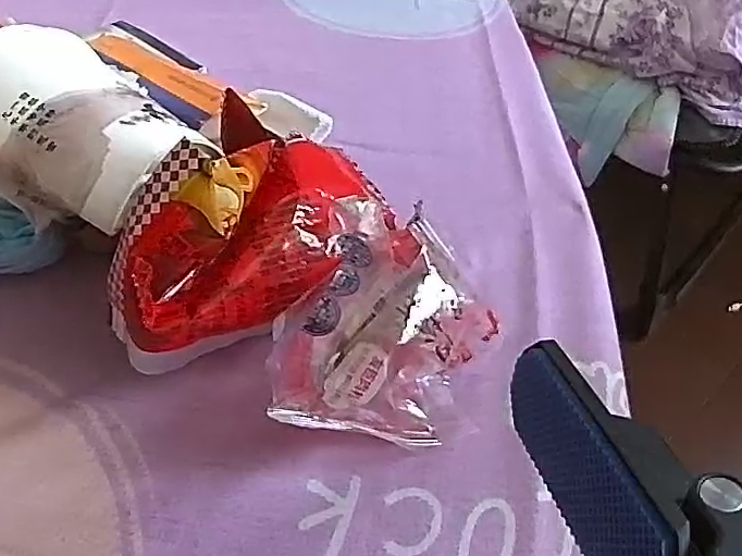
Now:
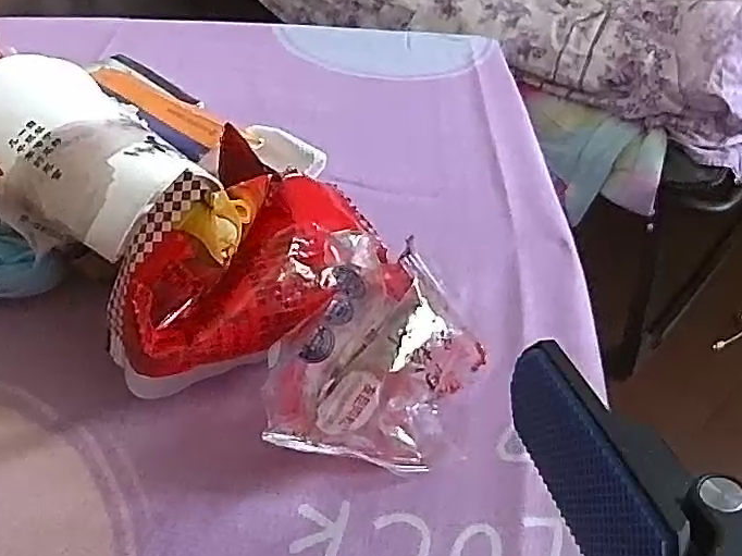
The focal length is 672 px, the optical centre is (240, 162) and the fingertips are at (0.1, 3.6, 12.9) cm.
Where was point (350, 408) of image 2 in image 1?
[358, 382]
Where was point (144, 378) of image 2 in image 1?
[145, 353]
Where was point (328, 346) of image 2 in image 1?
[333, 318]
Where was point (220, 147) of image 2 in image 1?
[221, 113]
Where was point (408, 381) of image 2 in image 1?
[417, 352]
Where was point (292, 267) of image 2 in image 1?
[296, 235]
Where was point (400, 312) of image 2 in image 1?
[409, 281]
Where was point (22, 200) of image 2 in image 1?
[17, 174]
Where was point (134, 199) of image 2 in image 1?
[131, 170]
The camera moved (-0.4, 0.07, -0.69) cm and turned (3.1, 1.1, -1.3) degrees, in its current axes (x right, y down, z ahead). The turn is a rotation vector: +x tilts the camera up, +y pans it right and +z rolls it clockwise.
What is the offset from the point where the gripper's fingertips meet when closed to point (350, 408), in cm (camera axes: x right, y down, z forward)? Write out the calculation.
Match in image 1: (358, 382)
Lens distortion: too large to triangulate
Depth ≈ 17.6 cm
Right of the camera ≈ 3.1 cm
Down from the camera ≈ 6.8 cm
From the fingertips = (right, down, depth) - fingertips = (3.1, 6.8, 17.6) - (0.1, 3.6, 12.9) = (3.0, 3.2, 4.7) cm
Between the fingers? no
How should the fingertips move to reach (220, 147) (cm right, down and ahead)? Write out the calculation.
Match in image 1: (221, 113)
Lens distortion: small
Corrected for the turn = (221, 113) rotated by (-3.1, -1.1, 1.3) degrees = (209, 149)
Shift in x = 209 - 220 = -11 px
Pixels from centre = 209 - 240 = -31 px
Depth = (focal length * move right - pixels from centre * move ahead) / shift = (672 * (-0.4) - (-31) * (-0.69)) / (-11) = (-268.8 - 21.39) / (-11) = -290.19 / (-11) = 26.4 cm
Right of the camera = (x - centre x) * depth / focal length = (220 - 240) * 26.4 / 672 = -0.8 cm
Down from the camera = (y - centre y) * depth / focal length = (147 - 162) * 26.4 / 672 = -0.6 cm
From the fingertips = (right, down, depth) - fingertips = (-0.8, -0.6, 26.4) - (0.1, 3.6, 12.9) = (-0.9, -4.2, 13.5) cm
Between the fingers? no
